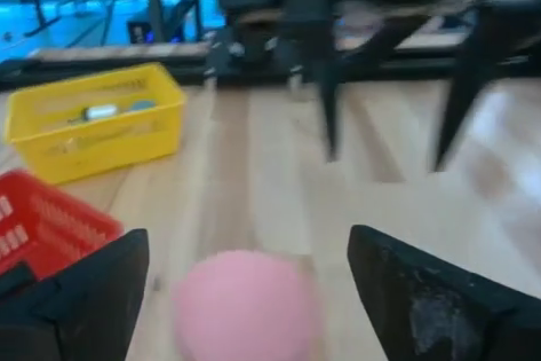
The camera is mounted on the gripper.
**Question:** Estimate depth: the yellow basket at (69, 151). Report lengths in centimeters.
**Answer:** 31.4 cm

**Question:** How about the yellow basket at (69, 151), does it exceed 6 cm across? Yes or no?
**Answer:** Yes

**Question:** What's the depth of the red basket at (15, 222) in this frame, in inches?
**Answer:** 10.2 in

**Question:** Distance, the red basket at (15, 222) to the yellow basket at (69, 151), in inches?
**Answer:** 3.1 in

